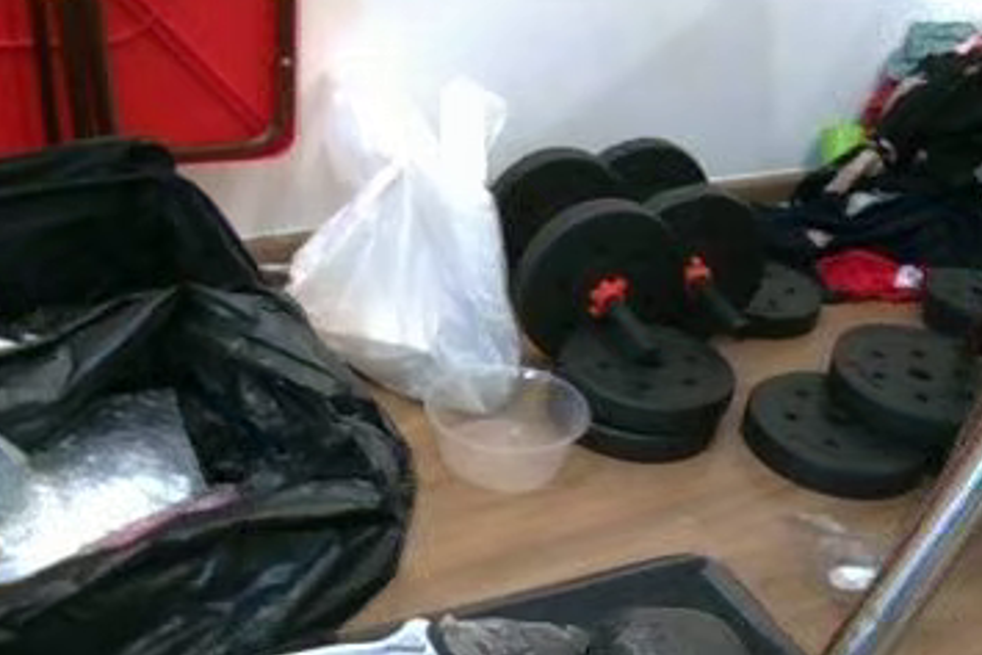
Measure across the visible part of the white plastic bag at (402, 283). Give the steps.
Real size ≈ 33.7 cm
Edge pixels: (389, 85), (410, 393)
Apparent size = √((410 − 389)² + (393 − 85)²) = 309 px
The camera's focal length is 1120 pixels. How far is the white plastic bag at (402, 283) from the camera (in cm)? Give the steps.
Depth = focal length × real size ÷ apparent size = 1120 × 33.7 ÷ 309 = 122.1 cm
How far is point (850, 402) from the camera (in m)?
1.25
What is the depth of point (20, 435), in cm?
80.7
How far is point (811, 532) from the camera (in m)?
1.12
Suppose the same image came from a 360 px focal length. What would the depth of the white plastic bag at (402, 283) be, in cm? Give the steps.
Depth = focal length × real size ÷ apparent size = 360 × 33.7 ÷ 309 = 39.3 cm
